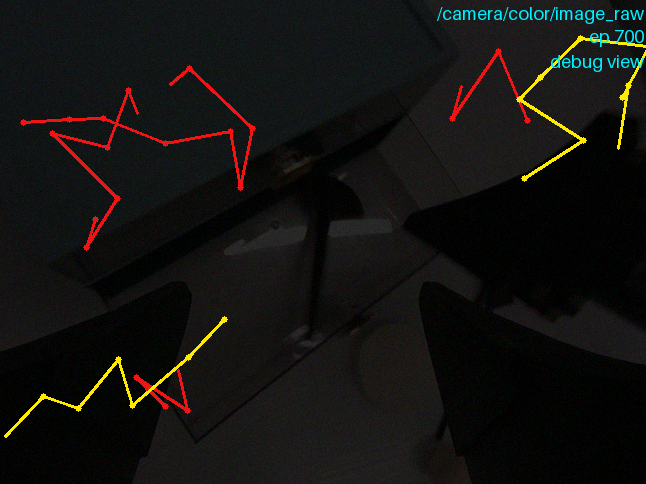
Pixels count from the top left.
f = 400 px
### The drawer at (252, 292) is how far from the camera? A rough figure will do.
385 mm

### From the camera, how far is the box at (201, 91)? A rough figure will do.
247 mm

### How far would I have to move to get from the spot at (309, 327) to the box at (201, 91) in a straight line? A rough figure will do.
238 mm

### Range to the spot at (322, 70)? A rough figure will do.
276 mm

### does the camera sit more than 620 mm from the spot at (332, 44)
no

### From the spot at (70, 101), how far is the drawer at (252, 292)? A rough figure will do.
219 mm

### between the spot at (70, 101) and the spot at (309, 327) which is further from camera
the spot at (309, 327)

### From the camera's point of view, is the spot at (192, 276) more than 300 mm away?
yes

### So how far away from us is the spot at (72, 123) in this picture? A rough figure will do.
221 mm

